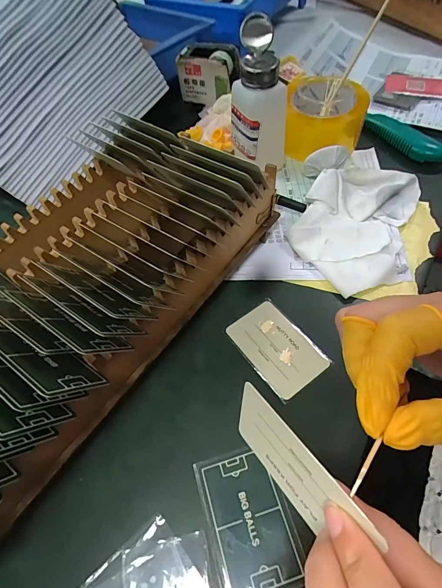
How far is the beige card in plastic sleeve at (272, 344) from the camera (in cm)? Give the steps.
Edge pixels: (247, 313), (309, 383)
True size ~ 8.5 cm
Size in pixels = sqrt((309 - 247)**2 + (383 - 313)**2) = 94 px
Focal length ~ 340 px
Depth = focal length * true size / size in pixels = 340 * 8.5 / 94 = 30.7 cm
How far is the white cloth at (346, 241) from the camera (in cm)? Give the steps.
Edge pixels: (287, 235), (400, 235)
True size ~ 12.4 cm
Size in pixels = 400 - 287 = 113 px
Depth = focal length * true size / size in pixels = 340 * 12.4 / 113 = 37.3 cm
